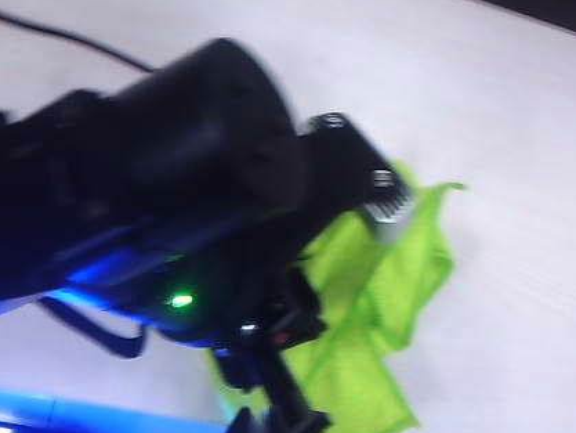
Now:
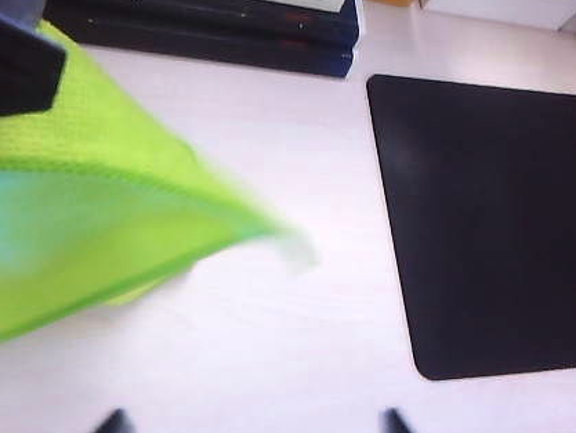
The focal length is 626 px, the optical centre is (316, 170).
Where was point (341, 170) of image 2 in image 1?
out of view
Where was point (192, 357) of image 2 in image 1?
[457, 328]
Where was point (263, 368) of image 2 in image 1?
[522, 360]
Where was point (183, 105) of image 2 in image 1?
[489, 60]
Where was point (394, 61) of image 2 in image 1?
out of view
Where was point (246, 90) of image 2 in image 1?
[556, 55]
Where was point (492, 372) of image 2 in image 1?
out of view
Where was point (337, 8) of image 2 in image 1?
out of view
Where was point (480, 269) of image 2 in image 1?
out of view
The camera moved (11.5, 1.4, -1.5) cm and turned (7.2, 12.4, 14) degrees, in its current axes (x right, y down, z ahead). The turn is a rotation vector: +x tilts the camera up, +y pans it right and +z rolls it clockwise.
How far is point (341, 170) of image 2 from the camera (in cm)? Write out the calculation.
Match in image 1: out of view, so can't triangulate
Depth by eye: about 52.6 cm
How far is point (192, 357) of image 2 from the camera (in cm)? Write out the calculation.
Match in image 1: (457, 328)
Lens distortion: small
Without the rotation = (457, 328) rotated by (-7.2, -12.4, -14) degrees = (367, 385)
Disparity in x = 367 - 192 = 175 px
Pixels from centre = 367 - 316 = 51 px
Depth = (focal length * move right - pixels from centre * move ahead) / disparity = (626 * 11.5 - 51 * (-1.5)) / 175 = (7199 - (-76.5)) / 175 = 7275.5 / 175 = 41.6 cm
